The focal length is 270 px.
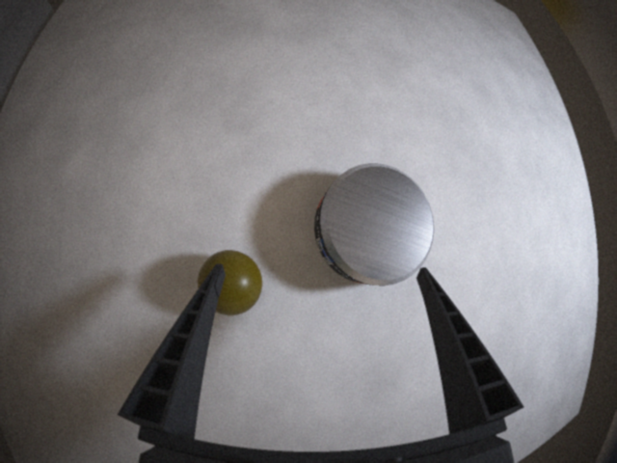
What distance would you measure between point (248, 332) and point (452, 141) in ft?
0.836

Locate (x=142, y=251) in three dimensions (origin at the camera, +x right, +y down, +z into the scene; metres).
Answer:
(-0.129, 0.015, 0.179)

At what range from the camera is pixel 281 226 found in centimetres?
19.7

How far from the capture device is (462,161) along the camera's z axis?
229 millimetres

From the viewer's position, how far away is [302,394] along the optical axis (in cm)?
18.1

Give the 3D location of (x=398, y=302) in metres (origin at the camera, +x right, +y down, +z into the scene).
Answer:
(0.072, 0.057, 0.201)

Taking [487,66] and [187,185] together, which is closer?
[187,185]

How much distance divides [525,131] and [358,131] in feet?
0.842

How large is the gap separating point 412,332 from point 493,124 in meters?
0.252

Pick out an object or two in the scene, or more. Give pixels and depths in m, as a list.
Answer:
- ball [236,281]: 0.147 m
- can [374,225]: 0.169 m

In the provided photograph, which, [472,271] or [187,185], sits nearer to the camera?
[187,185]

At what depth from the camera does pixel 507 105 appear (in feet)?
0.845

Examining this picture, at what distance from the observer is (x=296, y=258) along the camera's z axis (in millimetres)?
195

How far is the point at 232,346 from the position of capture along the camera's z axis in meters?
0.180

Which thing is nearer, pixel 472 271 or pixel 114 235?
pixel 114 235

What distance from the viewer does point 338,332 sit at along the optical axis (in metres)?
0.191

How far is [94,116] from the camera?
186 millimetres

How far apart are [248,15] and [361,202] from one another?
246mm
